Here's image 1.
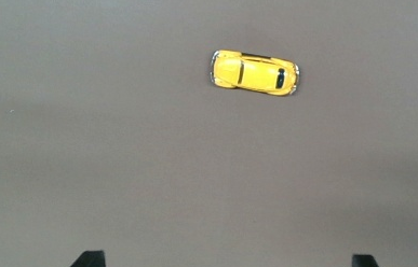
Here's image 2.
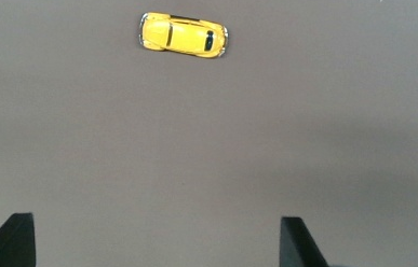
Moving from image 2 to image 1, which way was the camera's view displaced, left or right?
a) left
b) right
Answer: a
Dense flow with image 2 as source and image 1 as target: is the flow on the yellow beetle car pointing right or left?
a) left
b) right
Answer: b
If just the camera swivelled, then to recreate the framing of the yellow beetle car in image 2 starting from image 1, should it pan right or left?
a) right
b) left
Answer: a
